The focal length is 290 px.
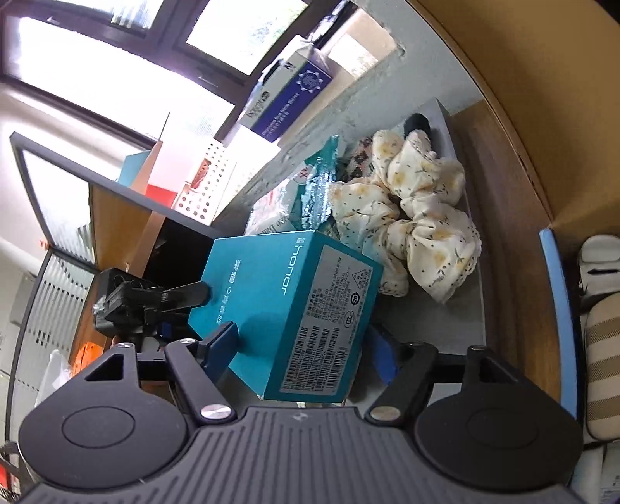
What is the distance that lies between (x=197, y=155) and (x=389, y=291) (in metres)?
0.508

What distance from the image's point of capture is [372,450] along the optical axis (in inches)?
1.73

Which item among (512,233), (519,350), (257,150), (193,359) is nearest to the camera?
(193,359)

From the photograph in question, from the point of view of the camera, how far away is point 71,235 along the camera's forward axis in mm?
632

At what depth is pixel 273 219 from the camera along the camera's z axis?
29.3 cm

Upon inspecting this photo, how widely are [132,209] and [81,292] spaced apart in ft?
6.955

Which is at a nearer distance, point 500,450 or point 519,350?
point 500,450

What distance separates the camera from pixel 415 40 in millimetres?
186

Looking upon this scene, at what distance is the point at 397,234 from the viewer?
0.490 ft

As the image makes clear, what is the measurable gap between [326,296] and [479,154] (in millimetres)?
177

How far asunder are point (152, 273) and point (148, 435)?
0.423 meters

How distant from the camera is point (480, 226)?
15.7 cm

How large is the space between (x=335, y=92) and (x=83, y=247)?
2.727ft

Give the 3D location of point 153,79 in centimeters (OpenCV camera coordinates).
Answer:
(-76.0, -91.7, 112.9)

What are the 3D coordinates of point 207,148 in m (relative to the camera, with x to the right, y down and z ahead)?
(-0.197, -0.228, 0.549)

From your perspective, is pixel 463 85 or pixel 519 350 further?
pixel 463 85

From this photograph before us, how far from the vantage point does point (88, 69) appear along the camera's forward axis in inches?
40.27

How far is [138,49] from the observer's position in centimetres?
92.2

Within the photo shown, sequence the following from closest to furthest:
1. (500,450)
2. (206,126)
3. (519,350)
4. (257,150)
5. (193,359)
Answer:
(500,450) < (193,359) < (519,350) < (257,150) < (206,126)

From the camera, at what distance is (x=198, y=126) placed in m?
1.394

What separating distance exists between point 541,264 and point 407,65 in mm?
206

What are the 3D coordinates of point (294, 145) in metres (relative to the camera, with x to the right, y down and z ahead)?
(-0.009, -0.137, 0.335)

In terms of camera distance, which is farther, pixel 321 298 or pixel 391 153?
pixel 391 153
